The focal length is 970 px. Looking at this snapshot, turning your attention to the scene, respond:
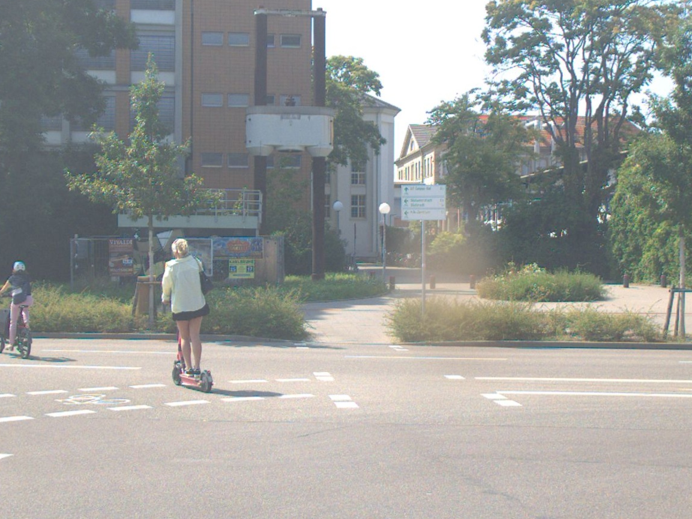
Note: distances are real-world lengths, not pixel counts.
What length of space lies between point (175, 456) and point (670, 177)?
1549 centimetres

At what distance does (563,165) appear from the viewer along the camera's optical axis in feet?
177

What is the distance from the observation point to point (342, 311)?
27.6 m

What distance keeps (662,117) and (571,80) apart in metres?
32.0

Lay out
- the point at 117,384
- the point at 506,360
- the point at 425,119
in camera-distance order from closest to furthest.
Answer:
1. the point at 117,384
2. the point at 506,360
3. the point at 425,119

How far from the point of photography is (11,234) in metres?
40.9

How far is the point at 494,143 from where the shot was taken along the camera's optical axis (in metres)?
57.9

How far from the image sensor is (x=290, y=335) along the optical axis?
22.3 meters

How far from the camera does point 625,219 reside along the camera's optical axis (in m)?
44.5

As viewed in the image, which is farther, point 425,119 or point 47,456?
point 425,119

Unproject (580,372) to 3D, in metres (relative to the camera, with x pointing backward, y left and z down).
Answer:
(-15.41, -3.71, 1.71)

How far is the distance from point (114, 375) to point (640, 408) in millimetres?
7486

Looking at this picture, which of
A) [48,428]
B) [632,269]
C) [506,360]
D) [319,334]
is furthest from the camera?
[632,269]

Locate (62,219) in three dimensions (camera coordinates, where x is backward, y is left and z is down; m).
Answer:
(-39.41, 11.56, -1.55)

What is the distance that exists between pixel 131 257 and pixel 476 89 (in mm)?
27696

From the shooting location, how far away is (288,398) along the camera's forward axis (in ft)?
39.0

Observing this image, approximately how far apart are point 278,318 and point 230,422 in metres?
12.1

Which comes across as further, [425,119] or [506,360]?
[425,119]

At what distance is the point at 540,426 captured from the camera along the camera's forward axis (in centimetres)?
977

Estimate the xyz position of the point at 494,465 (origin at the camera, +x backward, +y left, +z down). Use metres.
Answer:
(-7.64, -1.17, 1.54)

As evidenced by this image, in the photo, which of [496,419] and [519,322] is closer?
[496,419]

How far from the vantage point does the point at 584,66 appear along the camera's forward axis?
164ft

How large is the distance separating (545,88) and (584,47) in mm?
5743
